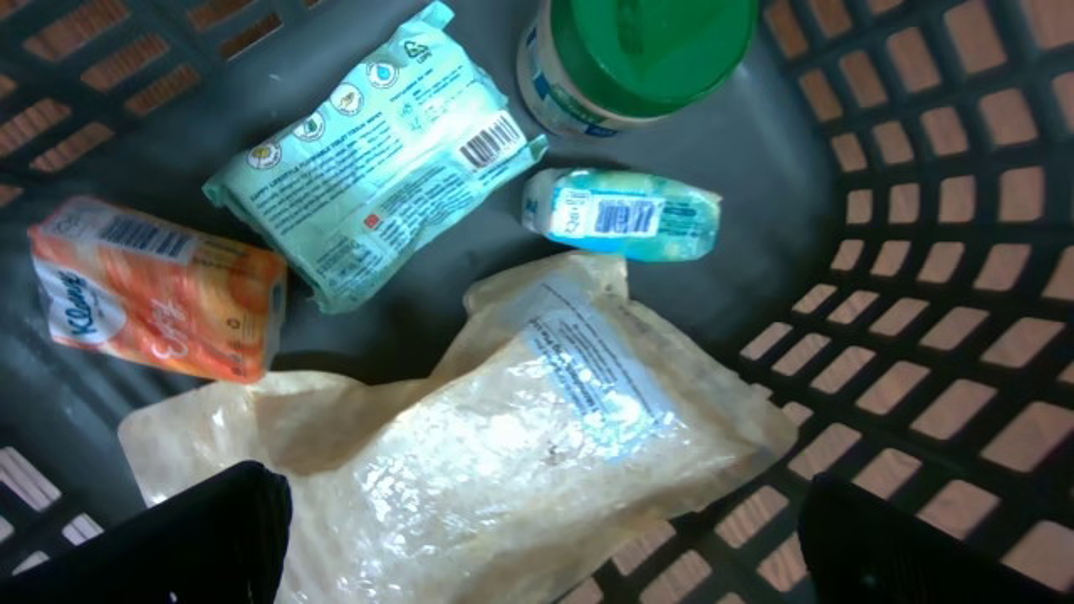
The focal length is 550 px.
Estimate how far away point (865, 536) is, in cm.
7.8
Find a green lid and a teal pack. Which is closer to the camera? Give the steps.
Green lid: pixel (650, 51), depth ≈ 17.5 cm
Teal pack: pixel (371, 175), depth ≈ 21.0 cm
Comparison: 17.5 < 21.0
Closer: green lid
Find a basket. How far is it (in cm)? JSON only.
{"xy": [878, 299], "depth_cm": 24.1}
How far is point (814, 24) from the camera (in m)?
0.238
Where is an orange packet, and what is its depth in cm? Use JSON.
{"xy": [161, 292], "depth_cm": 18.6}
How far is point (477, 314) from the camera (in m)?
0.220
